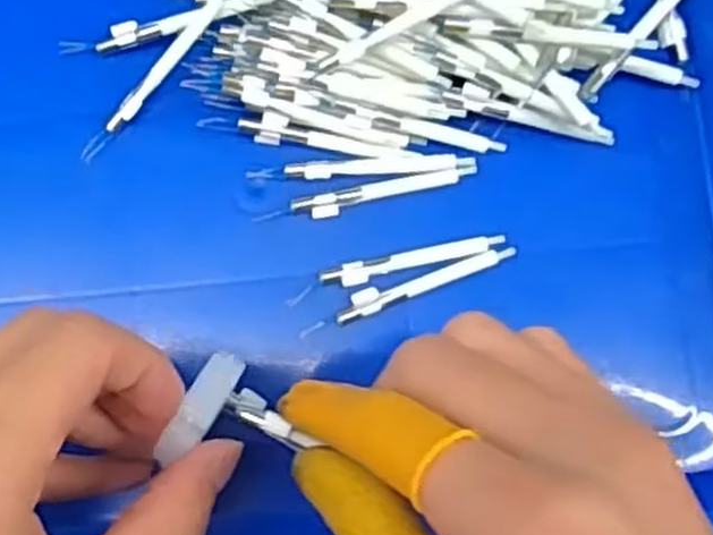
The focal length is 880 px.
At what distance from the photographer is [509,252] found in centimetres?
30.2

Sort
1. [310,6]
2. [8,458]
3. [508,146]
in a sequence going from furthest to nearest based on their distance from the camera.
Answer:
[508,146] → [310,6] → [8,458]

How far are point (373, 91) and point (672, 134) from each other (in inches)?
4.15

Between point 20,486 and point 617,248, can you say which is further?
point 617,248

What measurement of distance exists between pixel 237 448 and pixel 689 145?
0.187 m

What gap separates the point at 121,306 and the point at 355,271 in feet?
0.249

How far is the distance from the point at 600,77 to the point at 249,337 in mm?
137

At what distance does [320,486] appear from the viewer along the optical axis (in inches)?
8.81

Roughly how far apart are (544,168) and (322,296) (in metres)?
0.084

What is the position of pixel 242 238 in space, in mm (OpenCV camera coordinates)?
(-38, -9, 287)

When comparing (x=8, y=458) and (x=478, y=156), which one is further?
(x=478, y=156)

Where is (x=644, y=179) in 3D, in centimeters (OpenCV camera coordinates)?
(9.1, -2.8, 32.0)

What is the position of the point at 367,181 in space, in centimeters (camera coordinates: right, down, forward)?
(0.2, -2.7, 29.3)

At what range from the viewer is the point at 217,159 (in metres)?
0.288

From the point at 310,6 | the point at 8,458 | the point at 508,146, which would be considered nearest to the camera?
the point at 8,458

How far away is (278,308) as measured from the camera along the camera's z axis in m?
0.284

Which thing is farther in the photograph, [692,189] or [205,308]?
[692,189]

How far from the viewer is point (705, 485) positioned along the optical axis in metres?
0.306

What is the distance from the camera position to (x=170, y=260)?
28.2cm

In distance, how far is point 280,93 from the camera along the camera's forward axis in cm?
28.2

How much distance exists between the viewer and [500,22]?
0.281m

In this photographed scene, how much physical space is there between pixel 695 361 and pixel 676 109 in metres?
0.083

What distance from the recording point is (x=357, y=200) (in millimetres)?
293
